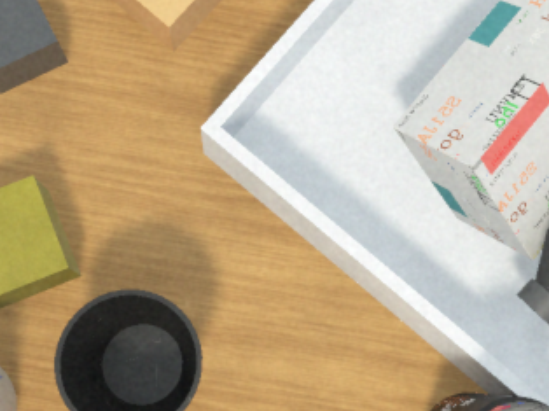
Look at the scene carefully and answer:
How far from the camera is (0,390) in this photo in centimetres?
64.8

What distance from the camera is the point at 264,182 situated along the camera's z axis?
0.641m

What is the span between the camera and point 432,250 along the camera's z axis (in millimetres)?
711

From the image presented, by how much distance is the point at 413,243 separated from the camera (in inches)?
27.99

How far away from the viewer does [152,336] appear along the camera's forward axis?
696mm

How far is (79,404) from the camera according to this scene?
608 mm

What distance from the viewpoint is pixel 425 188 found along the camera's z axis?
716 millimetres

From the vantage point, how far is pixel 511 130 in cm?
60.8

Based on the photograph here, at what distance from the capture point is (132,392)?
0.691 m
